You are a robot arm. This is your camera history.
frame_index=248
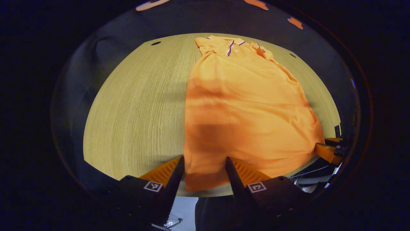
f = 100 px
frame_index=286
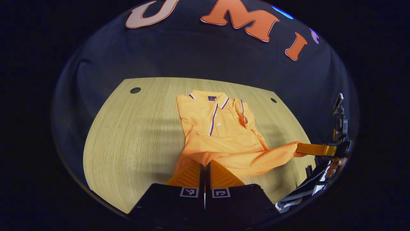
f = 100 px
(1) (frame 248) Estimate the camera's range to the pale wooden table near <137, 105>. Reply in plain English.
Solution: The picture puts the pale wooden table near <137, 105> at a depth of 0.184 metres.
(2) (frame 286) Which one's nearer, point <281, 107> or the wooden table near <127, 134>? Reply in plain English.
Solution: Out of point <281, 107> and the wooden table near <127, 134>, closest to the camera is the wooden table near <127, 134>.
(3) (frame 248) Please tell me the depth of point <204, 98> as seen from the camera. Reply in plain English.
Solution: As far as I can tell, point <204, 98> is 0.183 metres from the camera.
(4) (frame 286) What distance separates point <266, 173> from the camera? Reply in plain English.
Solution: The camera sees point <266, 173> at a depth of 0.234 metres.
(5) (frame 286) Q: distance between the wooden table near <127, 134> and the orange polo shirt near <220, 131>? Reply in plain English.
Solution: As the crow flies, the wooden table near <127, 134> to the orange polo shirt near <220, 131> is 0.302 metres.
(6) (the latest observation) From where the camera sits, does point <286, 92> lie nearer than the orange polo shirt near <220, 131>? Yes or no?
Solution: no
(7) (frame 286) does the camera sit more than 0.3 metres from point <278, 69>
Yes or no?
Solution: yes
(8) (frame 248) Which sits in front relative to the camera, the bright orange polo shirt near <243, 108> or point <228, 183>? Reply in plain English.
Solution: In the comparison between the bright orange polo shirt near <243, 108> and point <228, 183>, the closer to the camera is point <228, 183>.
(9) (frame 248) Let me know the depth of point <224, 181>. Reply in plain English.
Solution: The distance from the camera to point <224, 181> comes out to 0.133 metres.
